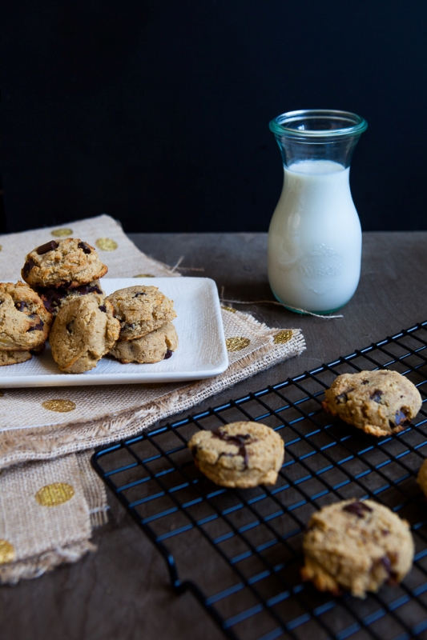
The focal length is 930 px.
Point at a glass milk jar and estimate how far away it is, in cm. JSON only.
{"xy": [315, 212], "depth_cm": 64.6}
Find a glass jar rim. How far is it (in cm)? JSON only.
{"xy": [319, 116], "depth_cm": 66.1}
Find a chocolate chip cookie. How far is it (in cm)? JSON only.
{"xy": [356, 547], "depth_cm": 44.1}
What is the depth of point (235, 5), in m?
0.866
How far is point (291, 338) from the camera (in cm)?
62.5
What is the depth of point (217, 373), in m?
0.570
